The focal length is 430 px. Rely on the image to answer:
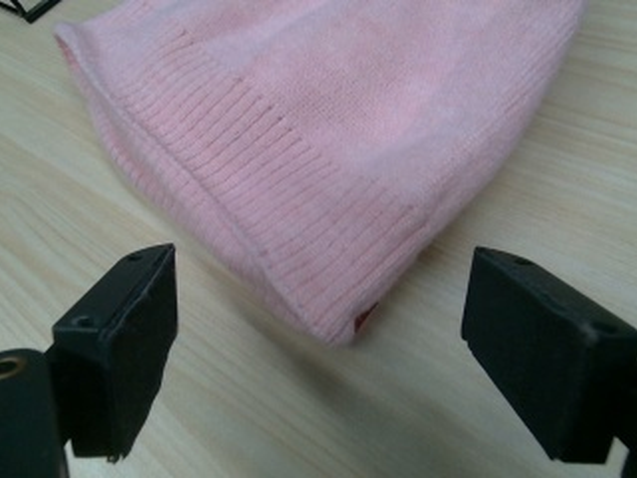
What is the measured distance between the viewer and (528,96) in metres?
0.135

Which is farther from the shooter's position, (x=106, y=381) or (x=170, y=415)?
(x=170, y=415)

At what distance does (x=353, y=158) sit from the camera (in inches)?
5.78

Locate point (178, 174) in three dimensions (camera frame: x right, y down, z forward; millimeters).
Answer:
(-48, -22, 145)

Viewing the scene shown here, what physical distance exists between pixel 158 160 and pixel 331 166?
0.061 metres

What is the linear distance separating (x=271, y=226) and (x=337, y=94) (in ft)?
0.184

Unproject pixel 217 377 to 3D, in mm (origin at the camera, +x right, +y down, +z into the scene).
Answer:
(-32, 44, 134)

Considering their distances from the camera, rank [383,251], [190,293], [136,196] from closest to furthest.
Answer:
[383,251]
[190,293]
[136,196]

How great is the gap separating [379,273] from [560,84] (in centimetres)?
11.8

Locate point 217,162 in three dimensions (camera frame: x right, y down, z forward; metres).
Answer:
(-0.036, -0.027, 0.152)

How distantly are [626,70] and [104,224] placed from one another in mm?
212

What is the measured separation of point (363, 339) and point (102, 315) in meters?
0.087

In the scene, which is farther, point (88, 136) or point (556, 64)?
point (88, 136)

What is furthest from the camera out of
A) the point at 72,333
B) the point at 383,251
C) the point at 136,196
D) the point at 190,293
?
the point at 136,196

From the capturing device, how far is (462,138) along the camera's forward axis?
0.435 feet

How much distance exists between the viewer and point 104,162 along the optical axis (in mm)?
183

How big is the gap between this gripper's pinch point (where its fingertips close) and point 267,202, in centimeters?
3.7

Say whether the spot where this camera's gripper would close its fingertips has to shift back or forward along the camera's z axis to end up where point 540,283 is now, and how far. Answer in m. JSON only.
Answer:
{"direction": "back", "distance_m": 0.030}

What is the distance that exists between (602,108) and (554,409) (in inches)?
5.44

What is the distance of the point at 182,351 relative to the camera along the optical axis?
139 mm

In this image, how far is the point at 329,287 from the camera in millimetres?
121

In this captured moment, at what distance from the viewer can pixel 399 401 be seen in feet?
0.416

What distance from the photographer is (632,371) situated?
0.224 ft

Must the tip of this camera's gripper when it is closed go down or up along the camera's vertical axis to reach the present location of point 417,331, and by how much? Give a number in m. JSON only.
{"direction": "down", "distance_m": 0.022}

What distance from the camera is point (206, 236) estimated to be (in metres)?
0.139

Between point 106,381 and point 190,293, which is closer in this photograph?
point 106,381

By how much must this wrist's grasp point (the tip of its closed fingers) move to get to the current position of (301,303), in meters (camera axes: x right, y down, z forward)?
(-0.003, 0.012, 0.008)
